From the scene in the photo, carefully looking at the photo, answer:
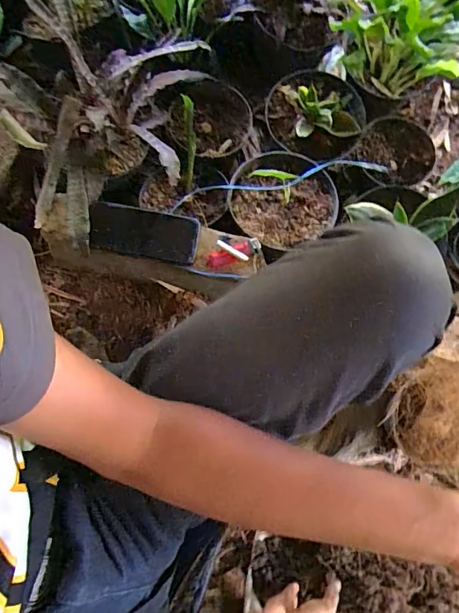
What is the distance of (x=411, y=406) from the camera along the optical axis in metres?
0.699

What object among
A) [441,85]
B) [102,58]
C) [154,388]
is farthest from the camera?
[441,85]

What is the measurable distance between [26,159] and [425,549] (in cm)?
78.0

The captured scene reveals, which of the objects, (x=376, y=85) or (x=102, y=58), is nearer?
(x=102, y=58)

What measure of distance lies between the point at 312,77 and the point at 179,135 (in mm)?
269

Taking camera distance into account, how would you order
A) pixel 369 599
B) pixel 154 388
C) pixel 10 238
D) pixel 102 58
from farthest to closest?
pixel 102 58 → pixel 369 599 → pixel 154 388 → pixel 10 238

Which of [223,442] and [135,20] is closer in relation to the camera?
[223,442]

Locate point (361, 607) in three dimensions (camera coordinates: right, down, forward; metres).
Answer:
(0.185, 0.421, 0.650)

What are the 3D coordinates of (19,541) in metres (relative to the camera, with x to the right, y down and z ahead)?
(-0.157, 0.176, 0.349)

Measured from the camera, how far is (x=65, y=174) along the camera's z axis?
2.335 ft

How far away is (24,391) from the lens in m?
0.277

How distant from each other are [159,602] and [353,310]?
37.9cm

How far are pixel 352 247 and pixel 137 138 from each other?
21.39 inches

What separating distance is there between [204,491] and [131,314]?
20.26 inches

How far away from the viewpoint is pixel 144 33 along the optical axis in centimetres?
83.0

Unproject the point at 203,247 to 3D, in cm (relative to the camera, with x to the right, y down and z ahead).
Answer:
(-4.0, -9.1, 71.9)

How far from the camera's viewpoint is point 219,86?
0.818 m

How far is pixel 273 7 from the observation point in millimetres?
858

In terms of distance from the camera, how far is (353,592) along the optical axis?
659mm

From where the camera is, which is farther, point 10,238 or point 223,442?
point 223,442

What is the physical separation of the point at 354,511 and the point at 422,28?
827 millimetres

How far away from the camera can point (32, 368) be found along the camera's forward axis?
0.278 m

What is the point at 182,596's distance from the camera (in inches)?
22.70
